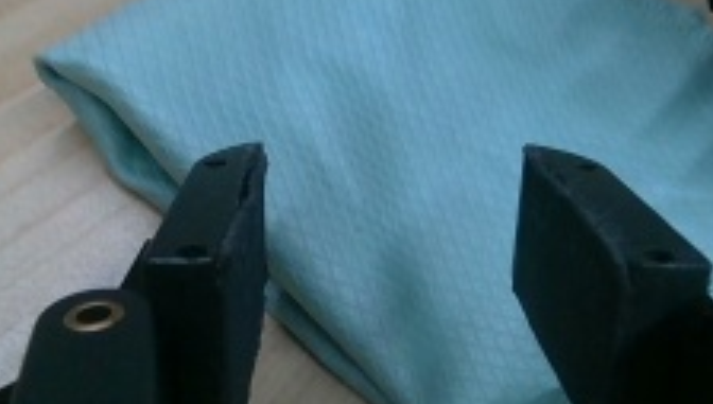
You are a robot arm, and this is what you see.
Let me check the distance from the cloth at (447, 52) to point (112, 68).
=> 7.2 cm
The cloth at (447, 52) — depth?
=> 15.4 cm
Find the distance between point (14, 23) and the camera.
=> 14.3 cm
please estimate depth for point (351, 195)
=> 12.8 cm
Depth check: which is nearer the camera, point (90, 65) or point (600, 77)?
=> point (90, 65)
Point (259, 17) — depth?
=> 14.0 cm
